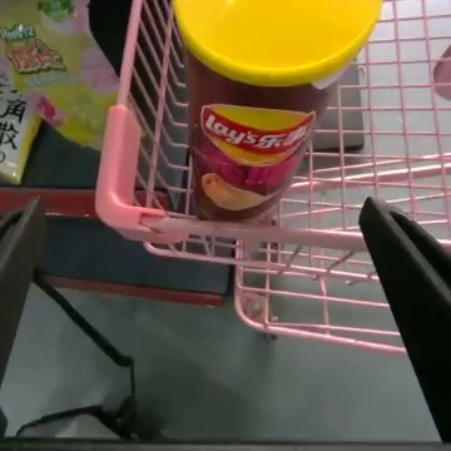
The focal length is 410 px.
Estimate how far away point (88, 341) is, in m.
0.994
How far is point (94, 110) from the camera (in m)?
0.450
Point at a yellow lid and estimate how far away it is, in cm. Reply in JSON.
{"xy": [272, 43], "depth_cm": 13.0}
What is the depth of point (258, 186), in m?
0.220
